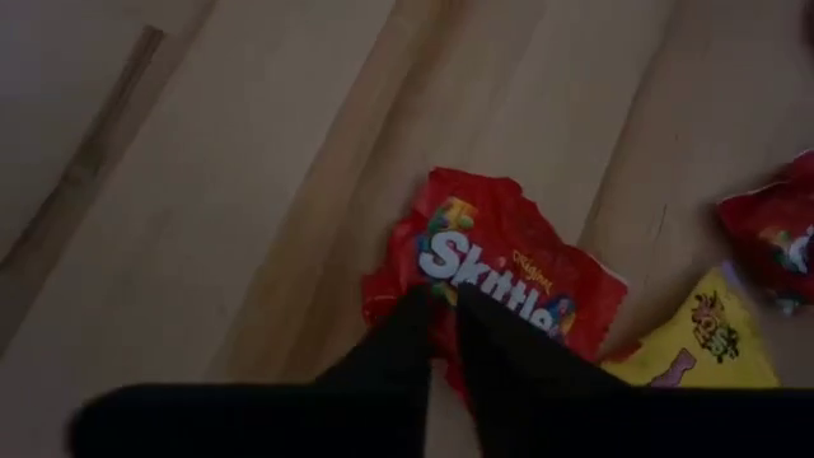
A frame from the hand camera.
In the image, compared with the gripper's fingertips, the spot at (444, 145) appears higher.
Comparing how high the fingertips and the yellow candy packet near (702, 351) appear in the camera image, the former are higher.
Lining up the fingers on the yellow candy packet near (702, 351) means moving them 9.4cm right and 3.4cm down.
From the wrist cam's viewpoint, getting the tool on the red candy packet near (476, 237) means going up.
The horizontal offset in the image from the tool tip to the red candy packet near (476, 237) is 0.8cm right.
